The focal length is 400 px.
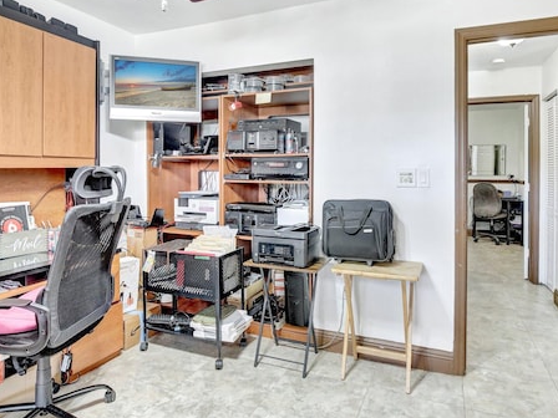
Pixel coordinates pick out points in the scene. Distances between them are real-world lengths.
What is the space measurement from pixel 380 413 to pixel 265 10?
2.87 meters

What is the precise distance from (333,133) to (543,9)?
1470mm

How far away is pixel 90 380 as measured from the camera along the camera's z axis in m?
2.53

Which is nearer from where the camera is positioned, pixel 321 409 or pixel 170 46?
pixel 321 409

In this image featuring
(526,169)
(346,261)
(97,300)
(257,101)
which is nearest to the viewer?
(97,300)

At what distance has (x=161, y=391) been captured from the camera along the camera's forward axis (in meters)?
2.42

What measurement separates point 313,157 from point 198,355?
5.44ft

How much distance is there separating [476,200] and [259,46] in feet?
18.9

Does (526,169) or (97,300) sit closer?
(97,300)

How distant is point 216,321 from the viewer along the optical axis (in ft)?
9.24

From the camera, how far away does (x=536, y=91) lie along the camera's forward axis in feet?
15.2

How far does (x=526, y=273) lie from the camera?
4.83 metres

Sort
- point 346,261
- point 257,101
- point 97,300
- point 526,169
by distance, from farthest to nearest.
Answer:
point 526,169
point 257,101
point 346,261
point 97,300

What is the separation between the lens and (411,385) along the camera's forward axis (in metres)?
2.51

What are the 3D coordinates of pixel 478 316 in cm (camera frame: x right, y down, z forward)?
(181, 97, 367)

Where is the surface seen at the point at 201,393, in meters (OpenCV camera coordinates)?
(-0.46, 1.08, 2.39)

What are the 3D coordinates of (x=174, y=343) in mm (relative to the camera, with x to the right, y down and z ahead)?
(-791, 1020, 3058)

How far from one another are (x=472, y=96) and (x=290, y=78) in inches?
121

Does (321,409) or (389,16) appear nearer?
(321,409)

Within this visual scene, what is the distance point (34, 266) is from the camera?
2.20 metres

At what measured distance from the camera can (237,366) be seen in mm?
2722

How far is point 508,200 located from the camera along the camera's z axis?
289 inches

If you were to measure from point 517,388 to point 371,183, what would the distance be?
1.52 meters
